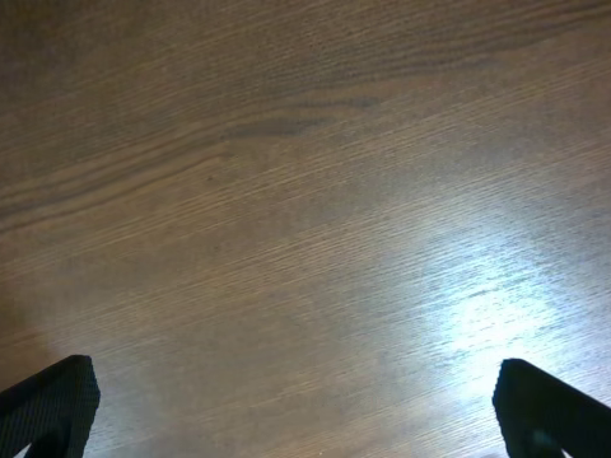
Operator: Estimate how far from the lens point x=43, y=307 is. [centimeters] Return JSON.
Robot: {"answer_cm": 28.2}
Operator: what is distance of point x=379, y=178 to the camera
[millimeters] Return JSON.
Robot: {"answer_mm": 276}
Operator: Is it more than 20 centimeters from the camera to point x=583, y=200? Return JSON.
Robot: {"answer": true}
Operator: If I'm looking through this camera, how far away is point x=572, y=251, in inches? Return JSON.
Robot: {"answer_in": 11.8}
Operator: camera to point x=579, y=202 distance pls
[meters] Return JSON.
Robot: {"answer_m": 0.291}
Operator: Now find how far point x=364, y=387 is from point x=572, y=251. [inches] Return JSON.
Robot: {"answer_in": 7.1}
